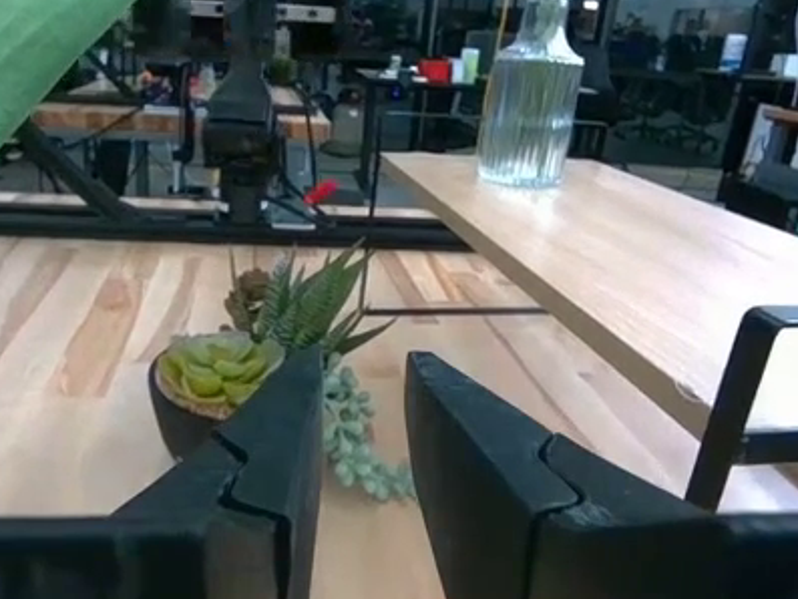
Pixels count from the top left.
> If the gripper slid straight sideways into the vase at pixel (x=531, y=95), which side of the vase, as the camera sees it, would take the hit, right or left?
left
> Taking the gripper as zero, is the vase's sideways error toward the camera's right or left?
right
